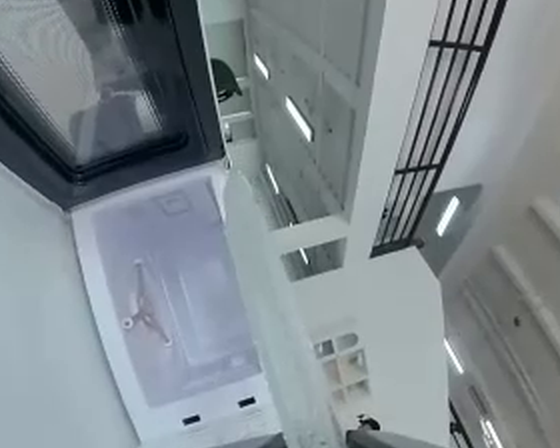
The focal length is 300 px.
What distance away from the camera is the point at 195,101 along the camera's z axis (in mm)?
334

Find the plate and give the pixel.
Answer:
(291, 387)

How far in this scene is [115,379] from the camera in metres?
0.336

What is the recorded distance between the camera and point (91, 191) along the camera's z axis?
38.4 cm

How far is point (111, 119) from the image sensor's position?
0.324 meters

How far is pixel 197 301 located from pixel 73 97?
275 millimetres

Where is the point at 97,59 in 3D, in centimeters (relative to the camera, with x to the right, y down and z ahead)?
(-17.3, -16.1, 26.4)

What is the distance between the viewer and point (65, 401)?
0.234 m

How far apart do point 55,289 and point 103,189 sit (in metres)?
0.148

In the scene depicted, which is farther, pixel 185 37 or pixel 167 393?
pixel 167 393

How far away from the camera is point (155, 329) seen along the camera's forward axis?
0.370 m

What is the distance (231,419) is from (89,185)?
35.6cm

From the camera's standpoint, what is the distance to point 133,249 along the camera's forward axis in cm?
39.4

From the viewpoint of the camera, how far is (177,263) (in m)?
0.398

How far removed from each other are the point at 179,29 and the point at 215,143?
0.150 metres

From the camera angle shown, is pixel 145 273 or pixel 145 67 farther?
pixel 145 273

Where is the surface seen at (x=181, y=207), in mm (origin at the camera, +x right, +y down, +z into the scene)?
(-135, -25, 417)

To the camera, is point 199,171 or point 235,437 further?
point 199,171
